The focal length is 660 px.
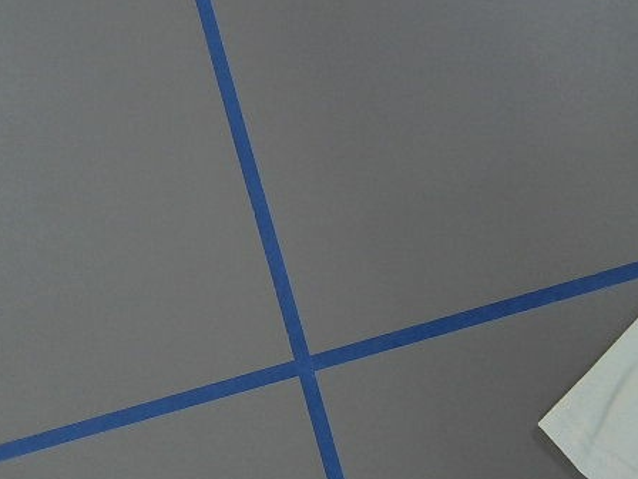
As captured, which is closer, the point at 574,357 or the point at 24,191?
the point at 574,357

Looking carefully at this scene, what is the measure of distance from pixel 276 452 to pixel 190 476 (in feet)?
0.18

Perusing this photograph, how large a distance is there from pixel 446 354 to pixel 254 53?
0.773 ft

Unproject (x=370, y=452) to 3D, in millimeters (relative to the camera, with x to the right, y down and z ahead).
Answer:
(32, 130, 400)

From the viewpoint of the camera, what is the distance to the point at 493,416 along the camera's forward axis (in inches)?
15.79

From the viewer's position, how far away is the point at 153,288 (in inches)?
16.74

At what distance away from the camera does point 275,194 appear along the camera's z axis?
43.3cm

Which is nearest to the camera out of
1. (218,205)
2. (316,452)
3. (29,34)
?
(316,452)

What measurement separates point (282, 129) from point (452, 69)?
0.389ft

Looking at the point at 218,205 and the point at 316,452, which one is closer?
the point at 316,452

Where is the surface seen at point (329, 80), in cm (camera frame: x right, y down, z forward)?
(0.7, -10.6, 44.6)

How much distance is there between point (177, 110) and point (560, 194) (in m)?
0.26

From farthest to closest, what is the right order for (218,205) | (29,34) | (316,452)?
(29,34), (218,205), (316,452)

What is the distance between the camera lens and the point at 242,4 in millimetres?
459

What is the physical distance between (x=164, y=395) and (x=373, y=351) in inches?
5.29

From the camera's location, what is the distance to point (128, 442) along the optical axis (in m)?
0.41

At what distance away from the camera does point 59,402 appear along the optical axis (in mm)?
414

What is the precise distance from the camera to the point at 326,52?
45.0 cm

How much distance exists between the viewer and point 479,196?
42.7 cm

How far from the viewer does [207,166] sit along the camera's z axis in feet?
1.44

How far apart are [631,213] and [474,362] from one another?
137 mm

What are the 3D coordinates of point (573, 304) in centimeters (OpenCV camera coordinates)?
(15.8, 4.0, 41.1)

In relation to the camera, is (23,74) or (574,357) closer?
(574,357)
